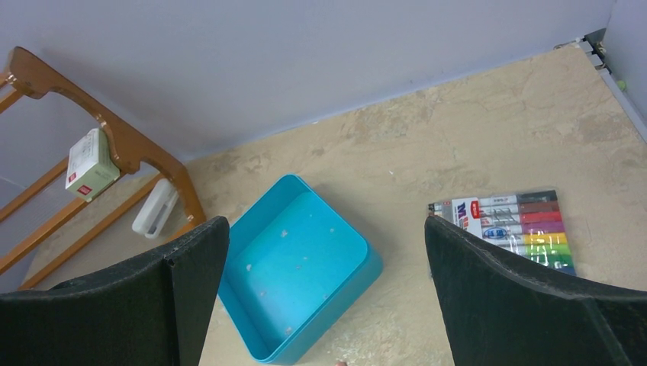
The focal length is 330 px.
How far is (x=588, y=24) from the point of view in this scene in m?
0.455

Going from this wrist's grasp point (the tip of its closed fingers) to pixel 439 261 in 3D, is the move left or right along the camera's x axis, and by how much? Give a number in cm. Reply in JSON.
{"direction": "right", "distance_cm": 4.5}

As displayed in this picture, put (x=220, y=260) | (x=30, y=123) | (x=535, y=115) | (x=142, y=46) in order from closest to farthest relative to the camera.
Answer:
(x=220, y=260)
(x=535, y=115)
(x=142, y=46)
(x=30, y=123)

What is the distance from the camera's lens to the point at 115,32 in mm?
446

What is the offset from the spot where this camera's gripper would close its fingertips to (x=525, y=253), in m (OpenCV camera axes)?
(0.210, 0.054, 0.200)

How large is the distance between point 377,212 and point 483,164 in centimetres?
15.1

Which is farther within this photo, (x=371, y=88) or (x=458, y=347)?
(x=371, y=88)

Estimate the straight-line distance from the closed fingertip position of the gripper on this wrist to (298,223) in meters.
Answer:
0.350

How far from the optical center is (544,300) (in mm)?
67

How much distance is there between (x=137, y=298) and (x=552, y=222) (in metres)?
0.396

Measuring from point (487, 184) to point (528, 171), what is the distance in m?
0.048

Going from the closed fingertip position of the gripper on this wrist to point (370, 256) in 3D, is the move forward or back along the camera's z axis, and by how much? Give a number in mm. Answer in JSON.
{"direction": "forward", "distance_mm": 227}

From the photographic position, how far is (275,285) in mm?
460

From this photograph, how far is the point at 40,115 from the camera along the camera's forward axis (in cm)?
58.7

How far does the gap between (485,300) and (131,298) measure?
3.58 inches

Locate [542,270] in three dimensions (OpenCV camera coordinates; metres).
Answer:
(0.055, 0.021, 0.085)

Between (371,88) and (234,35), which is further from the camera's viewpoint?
(371,88)

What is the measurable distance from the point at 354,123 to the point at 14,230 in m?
0.599

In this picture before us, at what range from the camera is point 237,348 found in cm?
43.8

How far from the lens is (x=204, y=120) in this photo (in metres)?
0.596

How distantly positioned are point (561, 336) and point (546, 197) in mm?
365

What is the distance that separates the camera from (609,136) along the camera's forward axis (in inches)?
15.16

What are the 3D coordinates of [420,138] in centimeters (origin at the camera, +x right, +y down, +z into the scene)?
(13.3, -7.4, 48.8)

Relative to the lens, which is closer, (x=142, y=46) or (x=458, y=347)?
(x=458, y=347)

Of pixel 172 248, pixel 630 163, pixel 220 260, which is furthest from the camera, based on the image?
pixel 630 163

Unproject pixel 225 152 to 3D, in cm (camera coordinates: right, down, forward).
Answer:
(-20.4, -7.1, 64.9)

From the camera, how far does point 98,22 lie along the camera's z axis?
1.420 ft
